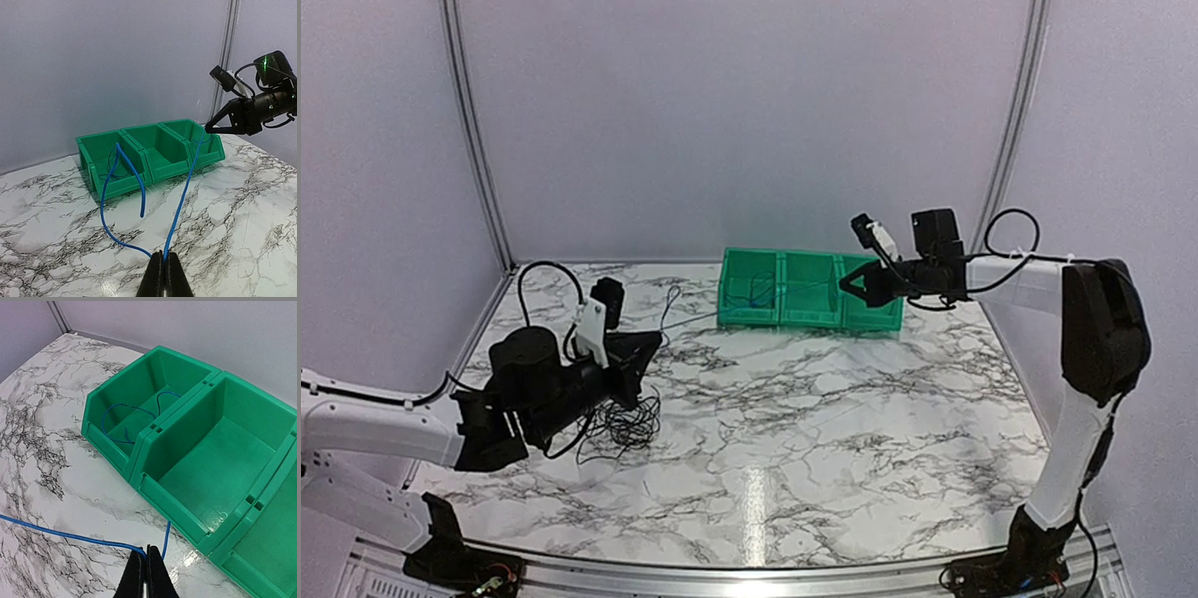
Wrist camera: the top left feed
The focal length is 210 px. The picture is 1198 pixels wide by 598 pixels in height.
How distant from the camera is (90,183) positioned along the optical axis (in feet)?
1.533

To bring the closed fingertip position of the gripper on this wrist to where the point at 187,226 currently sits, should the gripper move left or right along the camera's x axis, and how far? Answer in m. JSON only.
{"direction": "right", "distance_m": 0.066}

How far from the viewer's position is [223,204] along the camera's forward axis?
43.4cm

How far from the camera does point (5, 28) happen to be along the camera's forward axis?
1.157 feet

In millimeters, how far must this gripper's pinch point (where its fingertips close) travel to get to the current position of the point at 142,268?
245

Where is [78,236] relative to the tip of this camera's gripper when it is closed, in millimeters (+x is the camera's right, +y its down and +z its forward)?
(-136, 102, 249)

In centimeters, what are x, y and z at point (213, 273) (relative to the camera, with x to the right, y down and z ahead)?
(10.3, 20.4, 28.7)

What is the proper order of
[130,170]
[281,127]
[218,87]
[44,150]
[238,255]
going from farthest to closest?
[218,87], [281,127], [44,150], [130,170], [238,255]

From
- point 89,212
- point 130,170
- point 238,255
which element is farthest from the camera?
point 130,170

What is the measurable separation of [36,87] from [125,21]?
29.8 centimetres

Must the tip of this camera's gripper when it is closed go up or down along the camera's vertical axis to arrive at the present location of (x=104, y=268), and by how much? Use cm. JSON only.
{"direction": "down", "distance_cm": 13.4}

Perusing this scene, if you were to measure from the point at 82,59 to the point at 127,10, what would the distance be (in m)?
0.189

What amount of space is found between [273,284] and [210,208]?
20.9 cm

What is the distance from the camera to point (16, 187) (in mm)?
431

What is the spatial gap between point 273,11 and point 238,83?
503 millimetres

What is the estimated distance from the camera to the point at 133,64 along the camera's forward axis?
591mm

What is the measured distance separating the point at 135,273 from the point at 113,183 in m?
0.184

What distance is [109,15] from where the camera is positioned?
0.478 metres

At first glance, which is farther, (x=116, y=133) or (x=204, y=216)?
(x=116, y=133)

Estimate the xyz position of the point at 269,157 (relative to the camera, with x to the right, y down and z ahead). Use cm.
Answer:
(41.9, 3.0, 64.1)

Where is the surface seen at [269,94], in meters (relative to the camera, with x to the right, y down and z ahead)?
(0.235, -0.107, 0.353)

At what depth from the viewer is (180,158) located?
0.526 metres

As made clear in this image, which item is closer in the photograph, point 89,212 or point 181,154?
point 89,212

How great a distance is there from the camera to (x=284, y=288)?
0.243 meters

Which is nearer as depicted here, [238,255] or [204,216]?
[238,255]

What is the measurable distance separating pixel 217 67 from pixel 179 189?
28.3 cm

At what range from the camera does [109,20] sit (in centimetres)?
48.6
